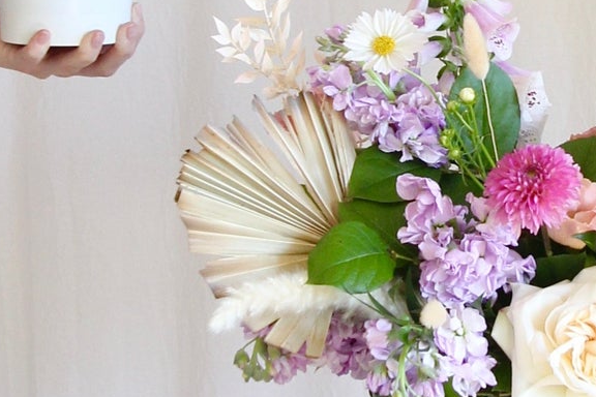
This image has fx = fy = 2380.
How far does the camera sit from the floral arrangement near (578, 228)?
Approximately 1.53 m
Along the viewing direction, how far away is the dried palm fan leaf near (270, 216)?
Approximately 1.58 m
